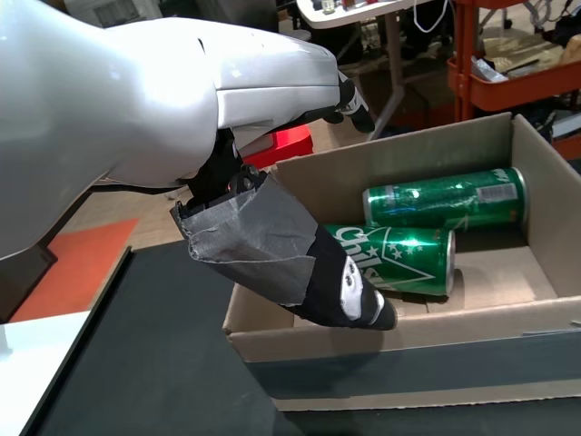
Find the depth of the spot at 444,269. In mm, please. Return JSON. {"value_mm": 352}
